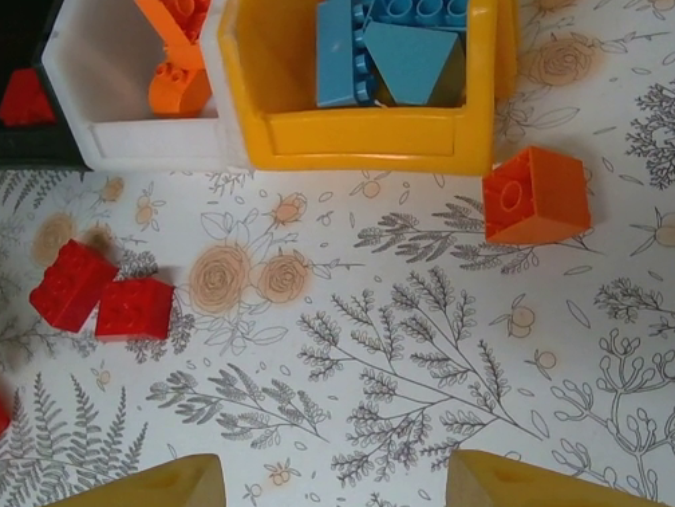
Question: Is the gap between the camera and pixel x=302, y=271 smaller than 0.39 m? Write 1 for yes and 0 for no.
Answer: 1

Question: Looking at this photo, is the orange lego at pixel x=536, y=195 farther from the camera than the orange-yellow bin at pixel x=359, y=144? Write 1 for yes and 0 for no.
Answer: 0

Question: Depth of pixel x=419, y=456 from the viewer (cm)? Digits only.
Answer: 22.0

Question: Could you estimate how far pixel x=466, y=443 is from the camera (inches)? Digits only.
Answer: 8.4

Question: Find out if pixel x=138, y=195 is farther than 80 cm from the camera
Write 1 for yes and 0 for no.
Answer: 0

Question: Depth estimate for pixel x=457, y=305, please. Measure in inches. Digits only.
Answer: 9.3

